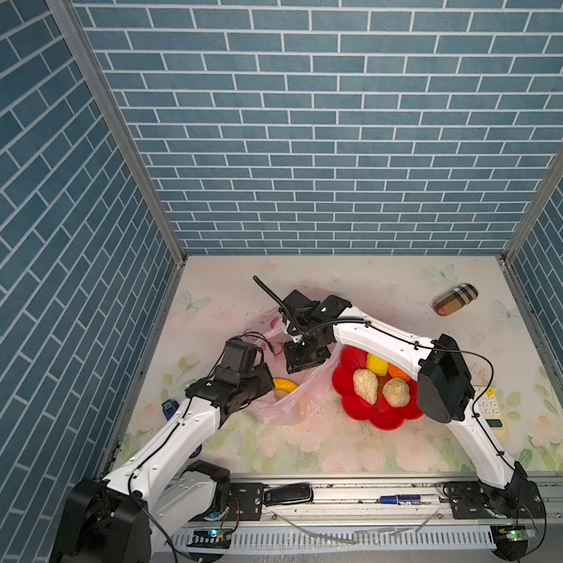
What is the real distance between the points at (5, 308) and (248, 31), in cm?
72.0
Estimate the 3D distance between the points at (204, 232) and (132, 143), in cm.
34.3
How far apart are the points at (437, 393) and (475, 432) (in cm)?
13.9
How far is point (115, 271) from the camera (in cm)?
90.4
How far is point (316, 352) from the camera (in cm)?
76.1
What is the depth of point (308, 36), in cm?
75.5
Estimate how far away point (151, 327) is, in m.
1.09
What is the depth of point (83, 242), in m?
0.79
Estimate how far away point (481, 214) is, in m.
1.14
